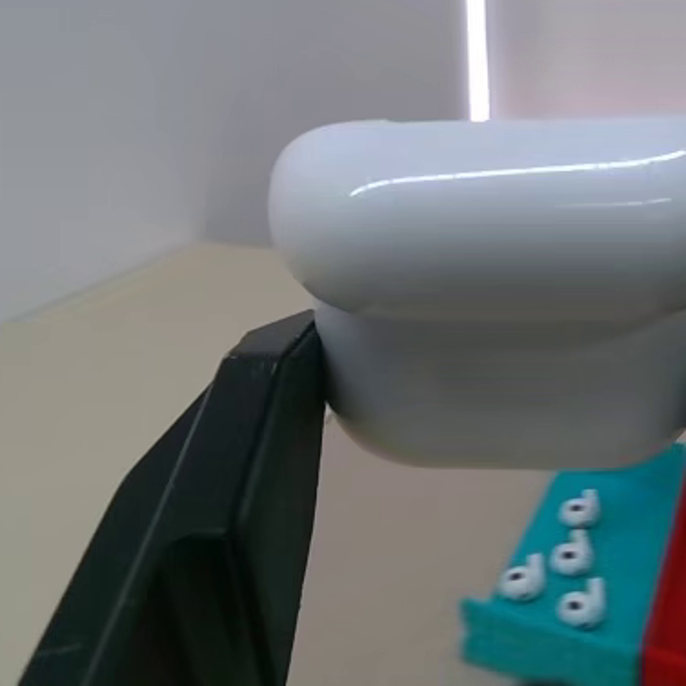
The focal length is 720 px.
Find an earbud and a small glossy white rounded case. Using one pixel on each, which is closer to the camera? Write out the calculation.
Earbud: at (521, 583), depth ≈ 31.7 cm
Small glossy white rounded case: at (514, 279), depth ≈ 7.5 cm
Depths: 7.5 < 31.7
Closer to the camera: small glossy white rounded case
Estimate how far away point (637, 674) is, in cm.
25.5
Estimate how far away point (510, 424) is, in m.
0.093
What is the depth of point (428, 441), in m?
0.095
